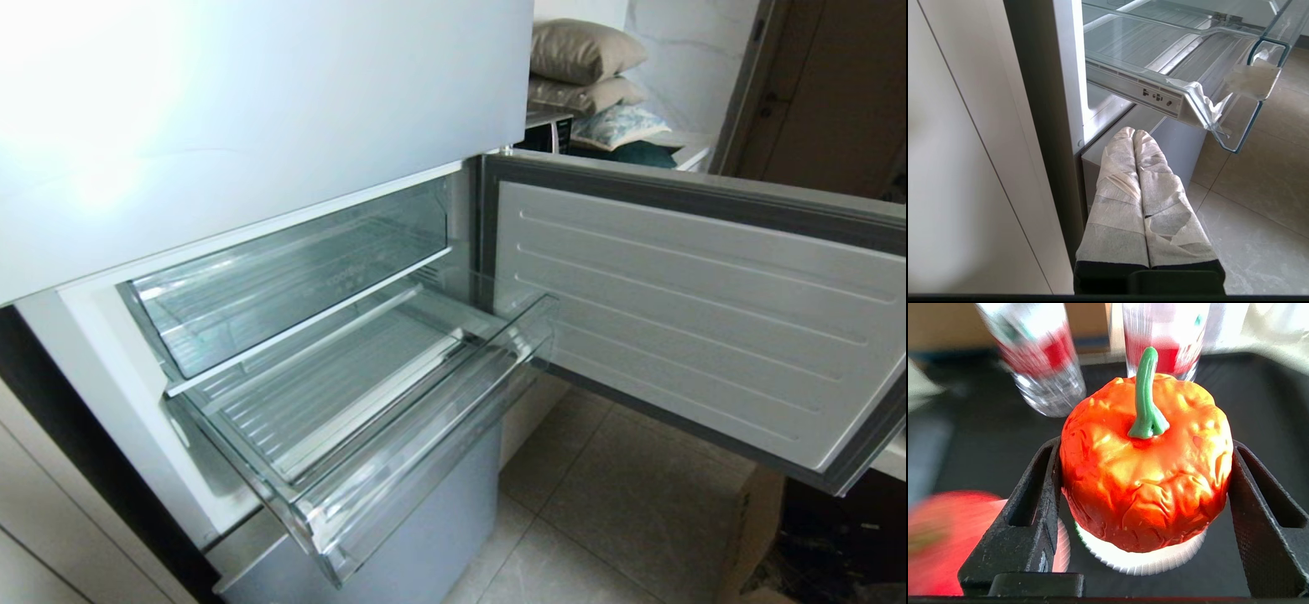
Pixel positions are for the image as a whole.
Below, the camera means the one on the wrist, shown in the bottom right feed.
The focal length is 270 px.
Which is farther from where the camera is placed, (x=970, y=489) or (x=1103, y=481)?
(x=970, y=489)

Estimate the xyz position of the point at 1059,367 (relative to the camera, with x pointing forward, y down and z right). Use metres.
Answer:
(0.265, -0.084, -0.048)

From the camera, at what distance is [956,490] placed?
0.283m

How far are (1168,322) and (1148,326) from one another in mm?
16

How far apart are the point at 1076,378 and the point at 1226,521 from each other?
0.673ft

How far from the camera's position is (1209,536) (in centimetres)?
21.8

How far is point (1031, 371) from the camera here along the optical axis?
10.20 inches

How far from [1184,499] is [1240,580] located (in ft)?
0.509

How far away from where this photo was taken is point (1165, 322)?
0.199 metres

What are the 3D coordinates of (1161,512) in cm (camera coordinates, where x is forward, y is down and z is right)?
(9.0, 2.0, 1.8)

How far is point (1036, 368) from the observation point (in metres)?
0.255

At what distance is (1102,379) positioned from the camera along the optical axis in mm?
323

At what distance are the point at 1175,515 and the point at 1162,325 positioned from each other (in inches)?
6.47

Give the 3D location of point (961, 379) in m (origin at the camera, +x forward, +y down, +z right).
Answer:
(0.359, -0.096, -0.191)

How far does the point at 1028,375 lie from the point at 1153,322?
0.425ft

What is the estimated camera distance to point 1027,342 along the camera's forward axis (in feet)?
0.757

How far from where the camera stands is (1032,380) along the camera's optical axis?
0.269 m

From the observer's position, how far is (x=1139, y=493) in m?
0.090

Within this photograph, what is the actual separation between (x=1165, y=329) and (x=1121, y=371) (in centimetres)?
12.5

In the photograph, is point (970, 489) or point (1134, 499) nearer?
point (1134, 499)
